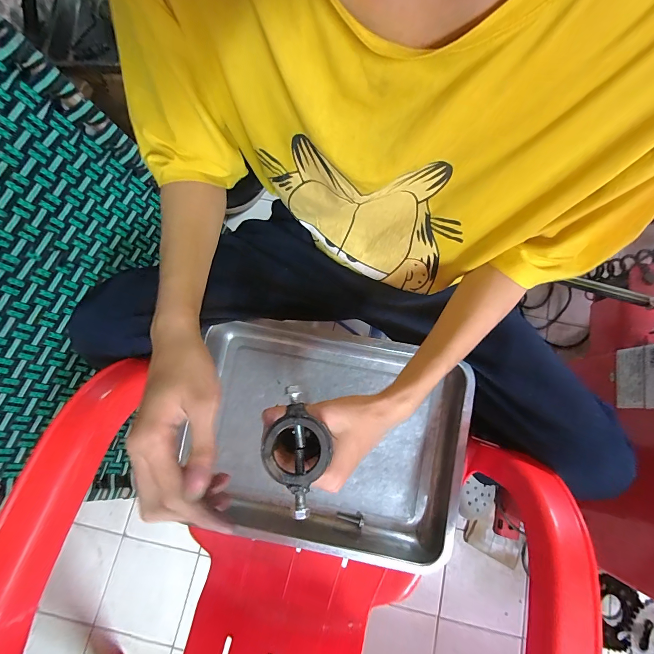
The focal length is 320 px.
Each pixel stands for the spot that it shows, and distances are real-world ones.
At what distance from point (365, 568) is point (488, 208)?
50.7 centimetres

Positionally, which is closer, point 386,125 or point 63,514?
point 386,125

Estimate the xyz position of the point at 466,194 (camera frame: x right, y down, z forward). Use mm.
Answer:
(138, -129, 316)

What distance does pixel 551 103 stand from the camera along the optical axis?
0.716 ft

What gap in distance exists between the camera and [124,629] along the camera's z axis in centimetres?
76.4

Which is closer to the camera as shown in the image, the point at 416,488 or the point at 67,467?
the point at 67,467

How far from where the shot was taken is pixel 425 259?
1.373 ft

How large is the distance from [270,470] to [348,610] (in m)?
0.370

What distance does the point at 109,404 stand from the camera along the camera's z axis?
1.141ft

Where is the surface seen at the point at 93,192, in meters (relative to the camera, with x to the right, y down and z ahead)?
(-0.386, -0.223, 0.557)

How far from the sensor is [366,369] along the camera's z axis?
0.485m

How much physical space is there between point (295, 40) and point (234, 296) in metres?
0.291

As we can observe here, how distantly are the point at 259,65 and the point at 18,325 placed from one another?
52.9cm

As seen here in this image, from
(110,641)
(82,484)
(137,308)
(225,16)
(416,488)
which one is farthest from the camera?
(110,641)

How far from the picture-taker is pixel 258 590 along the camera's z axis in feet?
1.455

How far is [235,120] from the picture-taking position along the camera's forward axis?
0.330 meters

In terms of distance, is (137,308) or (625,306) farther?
(625,306)

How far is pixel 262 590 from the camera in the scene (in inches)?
17.52

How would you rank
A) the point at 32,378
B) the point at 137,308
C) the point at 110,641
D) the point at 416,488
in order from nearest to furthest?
the point at 137,308, the point at 416,488, the point at 32,378, the point at 110,641

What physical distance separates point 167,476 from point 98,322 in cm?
25.9

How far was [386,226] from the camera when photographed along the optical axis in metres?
0.418

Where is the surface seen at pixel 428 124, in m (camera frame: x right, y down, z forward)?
(0.075, -0.147, 0.237)

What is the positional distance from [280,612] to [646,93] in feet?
2.089
